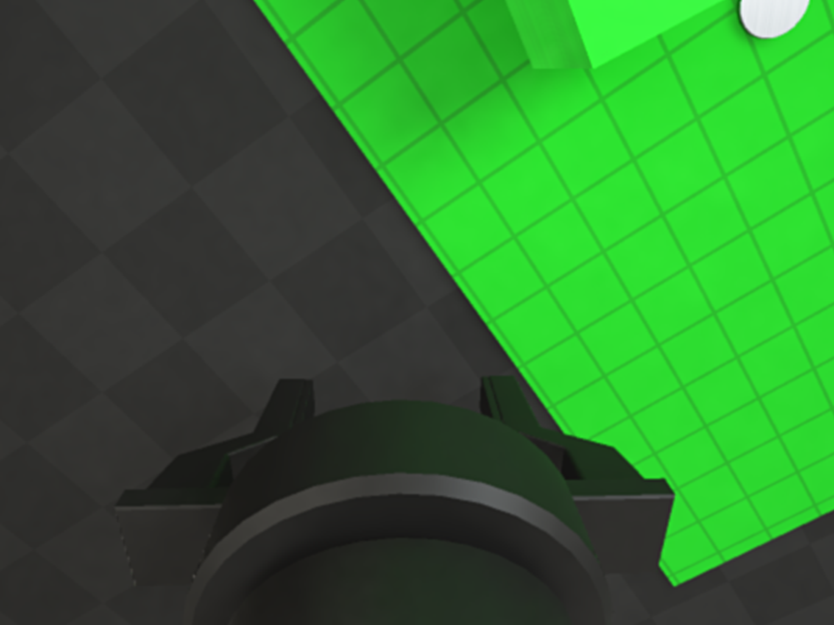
The vertical component of the coin's offset from the gripper axis, in the wrist image, is 11.6 centimeters up.
To line up on pixel x=683, y=518, the camera view shows the gripper should go down.
Lining my fingers up with the coin takes a sideways move of 11.1 centimeters right.
Ignoring sideways offset, the coin is ahead of the fingertips along the approach axis by 2.3 centimeters.
